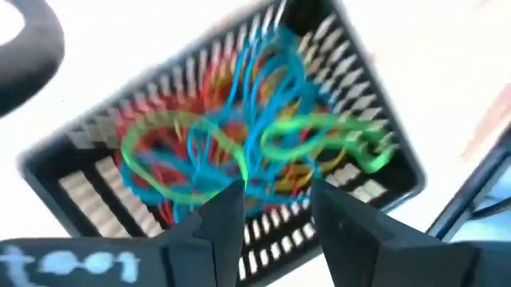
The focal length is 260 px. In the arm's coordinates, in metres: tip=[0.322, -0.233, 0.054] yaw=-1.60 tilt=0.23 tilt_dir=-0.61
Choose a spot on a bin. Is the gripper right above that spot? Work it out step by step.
Bin: at (239, 151)
Where the gripper would land: (265, 168)
Offset right in the image ≈ -0.014 m
Offset up in the image ≈ 0.011 m
Image right, in the arm's axes = (cos(yaw), sin(yaw)) = (cos(-1.60), sin(-1.60)) = (-0.029, -1.000)
Image up, in the arm's axes = (-sin(yaw), cos(yaw)) = (1.000, -0.029)
Move = offset right × image right + offset up × image up = -0.014 × (-0.029, -1.000) + 0.011 × (1.000, -0.029) = (0.011, 0.014) m
Goal = tip + move = (0.322, -0.233) + (0.011, 0.014) = (0.333, -0.219) m
Distance to move = √(0.011² + 0.014²) = 0.018 m
Lined up (within 0.02 m)? 0.018 < 0.02, so yes
